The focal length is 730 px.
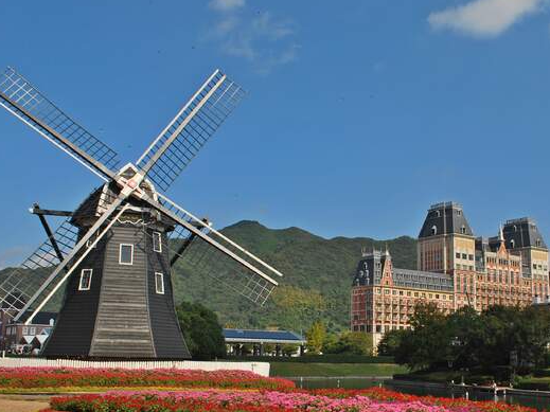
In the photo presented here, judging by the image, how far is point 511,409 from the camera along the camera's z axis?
18910 millimetres

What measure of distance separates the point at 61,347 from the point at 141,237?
6012mm

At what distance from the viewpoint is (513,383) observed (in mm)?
62353

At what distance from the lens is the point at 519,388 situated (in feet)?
200

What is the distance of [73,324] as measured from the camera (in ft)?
112

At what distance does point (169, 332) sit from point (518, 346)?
40.2 metres

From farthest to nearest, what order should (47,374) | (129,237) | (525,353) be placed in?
(525,353) → (129,237) → (47,374)

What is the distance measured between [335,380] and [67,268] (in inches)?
1962

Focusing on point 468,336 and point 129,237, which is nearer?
point 129,237

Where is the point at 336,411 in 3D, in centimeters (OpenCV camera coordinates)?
(144, 482, 1704)

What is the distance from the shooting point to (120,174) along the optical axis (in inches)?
1389

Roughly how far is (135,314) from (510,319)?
43.5 metres

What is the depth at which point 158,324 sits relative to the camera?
113ft

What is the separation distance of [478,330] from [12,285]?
4524cm

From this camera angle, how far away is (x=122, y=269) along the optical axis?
111 feet

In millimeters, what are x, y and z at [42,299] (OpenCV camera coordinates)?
(-10554, 4257, 34300)

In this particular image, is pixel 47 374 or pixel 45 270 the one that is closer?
pixel 47 374

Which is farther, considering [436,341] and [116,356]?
[436,341]

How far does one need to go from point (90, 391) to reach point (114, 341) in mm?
4917

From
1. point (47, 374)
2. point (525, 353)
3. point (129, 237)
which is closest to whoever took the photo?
point (47, 374)

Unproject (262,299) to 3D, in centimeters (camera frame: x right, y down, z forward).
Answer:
(-65, 490, 3846)

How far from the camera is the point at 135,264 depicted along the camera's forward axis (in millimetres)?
34282

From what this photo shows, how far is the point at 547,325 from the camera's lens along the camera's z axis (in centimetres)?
6391
